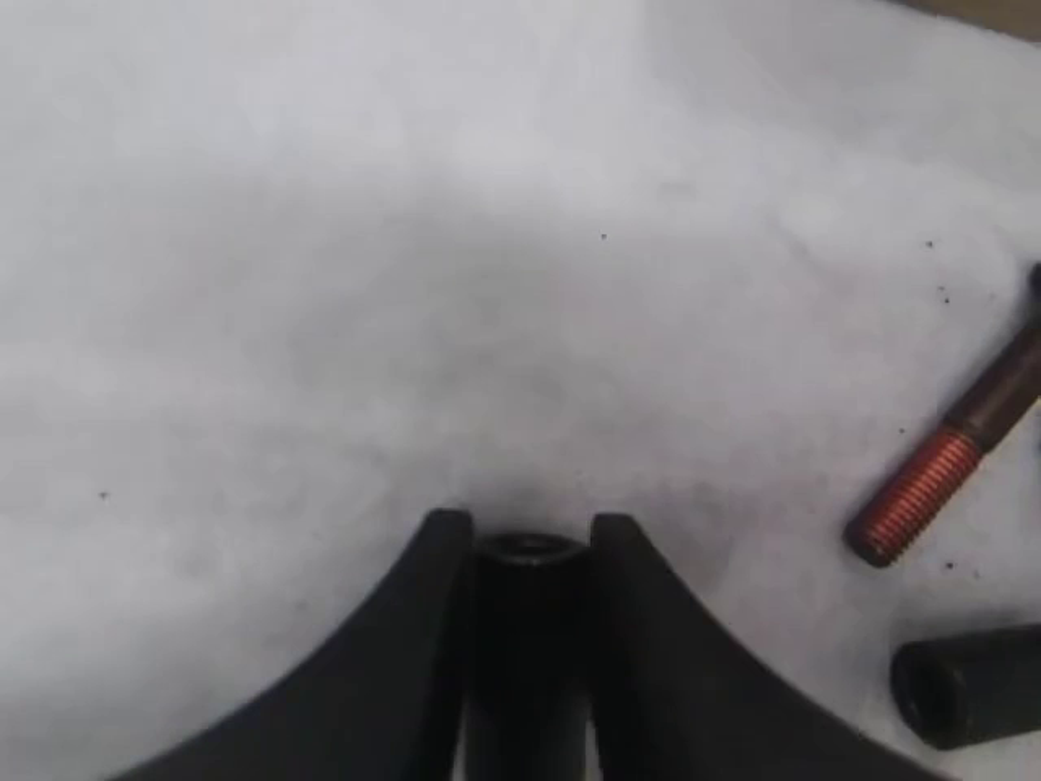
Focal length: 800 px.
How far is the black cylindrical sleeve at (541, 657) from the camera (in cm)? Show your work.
Actual size ≈ 1.5 cm
Endpoints: (474, 655), (588, 659)
Size in the image = √((588 - 474)² + (659 - 655)²) = 114 px
Distance = focal length · actual size / size in the image = 800 · 1.5 / 114 = 10.5 cm
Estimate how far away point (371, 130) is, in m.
0.124
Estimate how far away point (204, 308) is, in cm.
11.7
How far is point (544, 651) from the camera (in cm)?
10.2
